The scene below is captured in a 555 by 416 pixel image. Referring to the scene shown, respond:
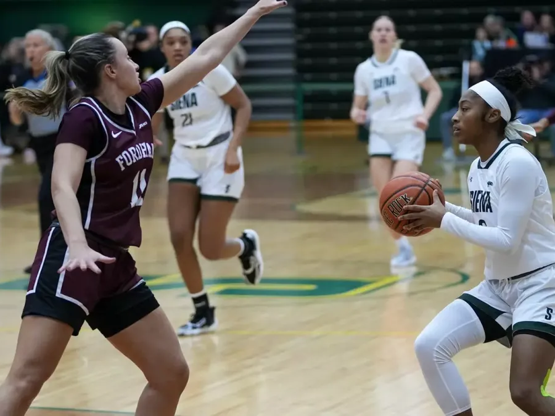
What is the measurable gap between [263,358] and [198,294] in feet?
2.86

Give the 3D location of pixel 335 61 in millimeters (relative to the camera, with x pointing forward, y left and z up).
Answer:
(24427, -1287, 3228)

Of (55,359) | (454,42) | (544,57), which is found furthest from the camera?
(454,42)

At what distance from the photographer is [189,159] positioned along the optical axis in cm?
743

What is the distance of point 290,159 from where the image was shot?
19408 mm

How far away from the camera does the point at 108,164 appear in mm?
4219

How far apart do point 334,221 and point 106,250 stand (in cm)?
816

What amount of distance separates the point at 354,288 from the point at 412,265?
105 cm

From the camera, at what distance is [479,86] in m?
4.48

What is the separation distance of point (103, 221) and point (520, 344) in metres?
1.66

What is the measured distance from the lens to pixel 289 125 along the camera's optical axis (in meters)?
24.7

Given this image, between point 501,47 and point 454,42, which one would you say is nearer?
point 501,47

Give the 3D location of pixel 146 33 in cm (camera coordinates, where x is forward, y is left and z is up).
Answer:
(1631, 192, 256)

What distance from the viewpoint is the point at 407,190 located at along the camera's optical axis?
14.9ft

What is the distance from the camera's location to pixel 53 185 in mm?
4087

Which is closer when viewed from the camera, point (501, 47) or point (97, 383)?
point (97, 383)

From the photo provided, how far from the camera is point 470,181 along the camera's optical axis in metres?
4.61

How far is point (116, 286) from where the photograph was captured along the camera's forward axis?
170 inches

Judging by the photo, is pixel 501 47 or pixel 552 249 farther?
pixel 501 47

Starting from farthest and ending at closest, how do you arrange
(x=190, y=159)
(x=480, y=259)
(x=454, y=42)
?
(x=454, y=42) → (x=480, y=259) → (x=190, y=159)

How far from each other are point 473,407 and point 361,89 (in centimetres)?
507

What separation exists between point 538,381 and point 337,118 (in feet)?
63.8

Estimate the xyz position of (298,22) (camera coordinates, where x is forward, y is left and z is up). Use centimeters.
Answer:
(2514, -48, 422)
